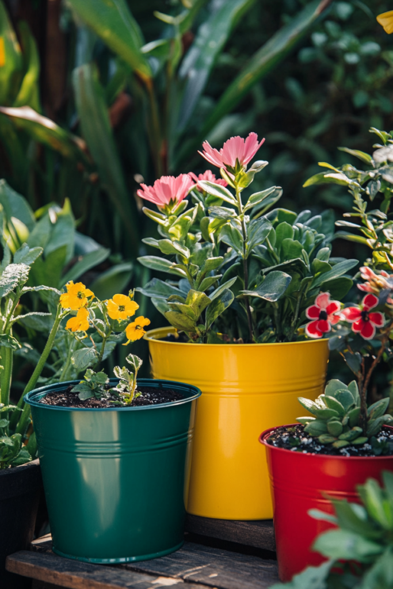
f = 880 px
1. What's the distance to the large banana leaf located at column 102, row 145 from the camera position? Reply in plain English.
In this image, the depth of the large banana leaf located at column 102, row 145 is roughly 132.5 cm.
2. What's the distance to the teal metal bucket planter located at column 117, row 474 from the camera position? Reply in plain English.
In this image, the depth of the teal metal bucket planter located at column 117, row 474 is roughly 73.3 cm.
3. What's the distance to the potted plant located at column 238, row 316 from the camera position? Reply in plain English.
In this image, the depth of the potted plant located at column 238, row 316 is roughly 86.8 cm.
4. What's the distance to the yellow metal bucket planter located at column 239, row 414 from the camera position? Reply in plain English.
In this image, the depth of the yellow metal bucket planter located at column 239, row 414 is roughly 79.3 cm.
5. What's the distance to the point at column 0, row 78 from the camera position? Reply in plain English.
In this image, the depth of the point at column 0, row 78 is roughly 132.3 cm.
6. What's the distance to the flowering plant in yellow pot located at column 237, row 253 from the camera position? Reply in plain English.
In this image, the depth of the flowering plant in yellow pot located at column 237, row 253 is roughly 81.9 cm.
